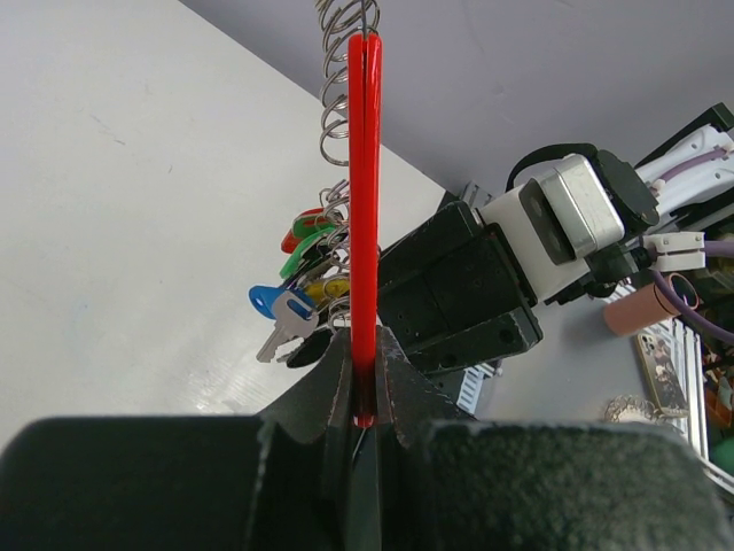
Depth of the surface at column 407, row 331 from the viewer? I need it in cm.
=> 25.2 centimetres.
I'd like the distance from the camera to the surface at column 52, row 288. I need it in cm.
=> 45.4 centimetres.
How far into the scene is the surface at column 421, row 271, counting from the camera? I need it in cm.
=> 24.2 centimetres.
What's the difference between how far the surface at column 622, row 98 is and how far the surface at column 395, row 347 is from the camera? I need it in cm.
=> 51.1 centimetres.
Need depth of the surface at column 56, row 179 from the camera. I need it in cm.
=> 50.2 centimetres.
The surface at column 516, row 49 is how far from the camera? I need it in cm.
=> 62.9 centimetres.
